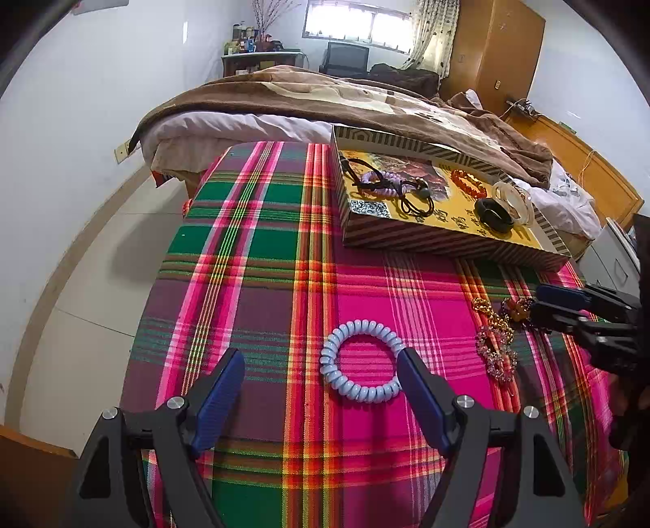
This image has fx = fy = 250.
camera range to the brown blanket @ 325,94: 29.5 in.
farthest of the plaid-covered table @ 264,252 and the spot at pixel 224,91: The spot at pixel 224,91.
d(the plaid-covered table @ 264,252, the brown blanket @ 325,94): 35.3 in.
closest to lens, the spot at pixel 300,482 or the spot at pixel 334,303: The spot at pixel 300,482.
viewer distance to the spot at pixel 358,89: 34.0 in.
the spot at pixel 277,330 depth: 6.0 in.
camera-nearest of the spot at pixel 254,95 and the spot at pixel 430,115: The spot at pixel 254,95.
